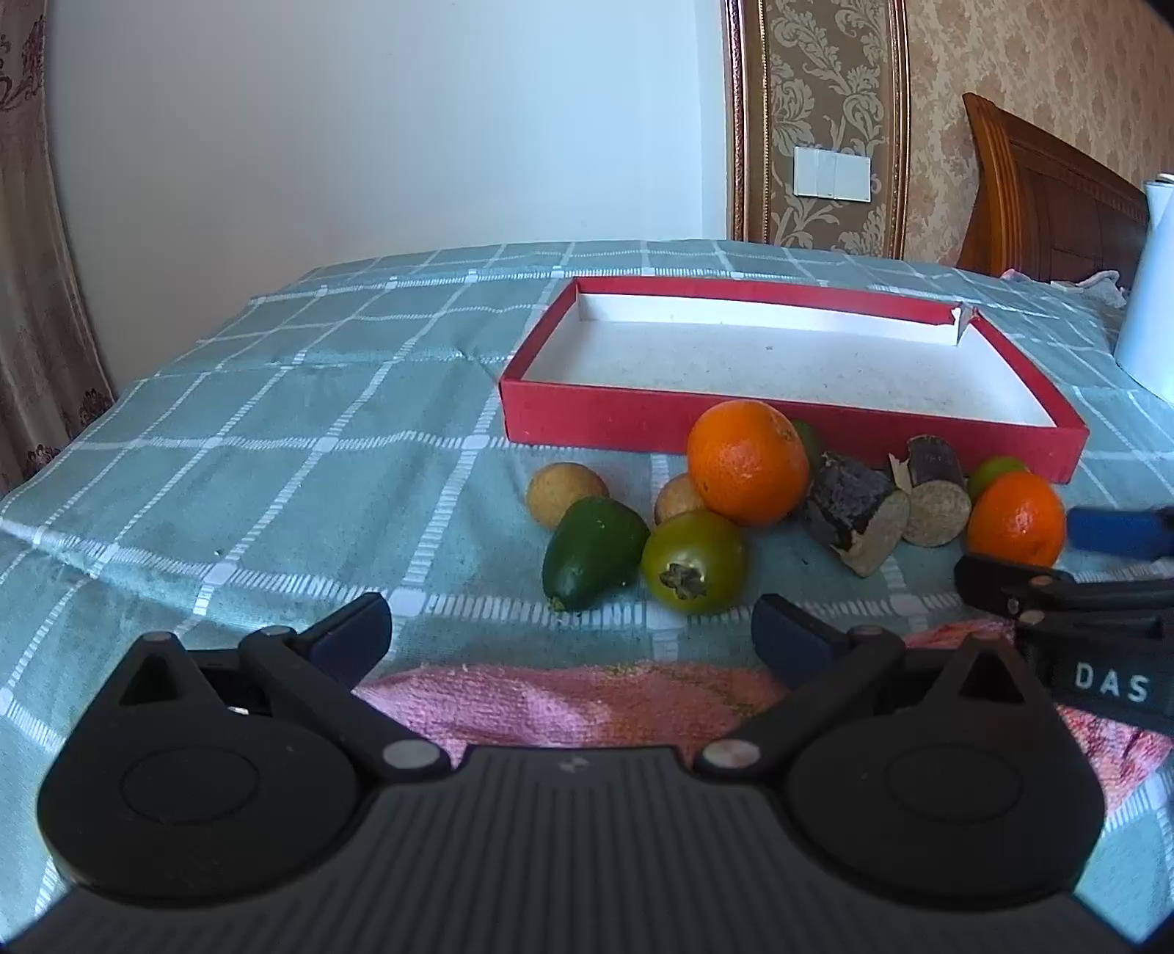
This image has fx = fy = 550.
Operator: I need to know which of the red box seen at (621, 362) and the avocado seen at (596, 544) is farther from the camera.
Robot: the red box
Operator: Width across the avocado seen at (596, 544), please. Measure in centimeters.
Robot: 2.8 centimeters
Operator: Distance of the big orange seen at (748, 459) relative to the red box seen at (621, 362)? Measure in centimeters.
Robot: 18.4 centimeters
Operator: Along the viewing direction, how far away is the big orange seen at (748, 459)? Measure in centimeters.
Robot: 16.4 centimeters
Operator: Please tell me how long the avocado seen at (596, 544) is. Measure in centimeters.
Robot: 4.0 centimeters
